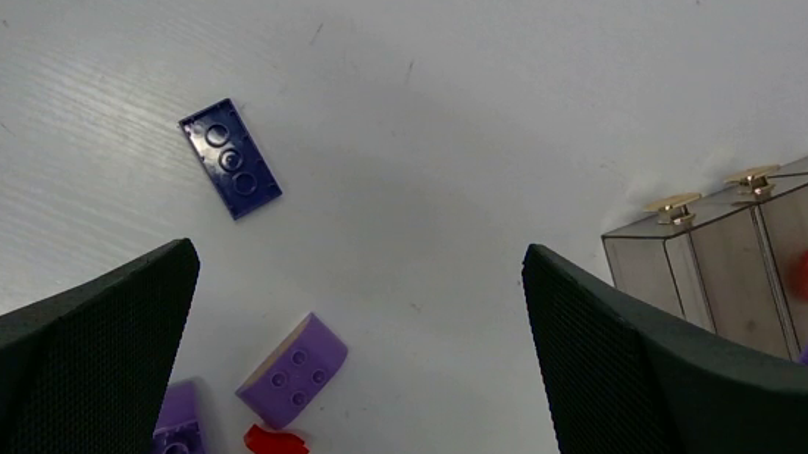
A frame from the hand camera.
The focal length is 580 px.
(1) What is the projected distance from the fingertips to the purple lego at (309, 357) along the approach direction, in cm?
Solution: 4.7 centimetres.
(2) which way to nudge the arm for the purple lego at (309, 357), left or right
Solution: Left.
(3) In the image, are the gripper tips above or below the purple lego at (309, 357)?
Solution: Above.
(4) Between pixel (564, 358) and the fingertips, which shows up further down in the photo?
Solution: Pixel (564, 358).
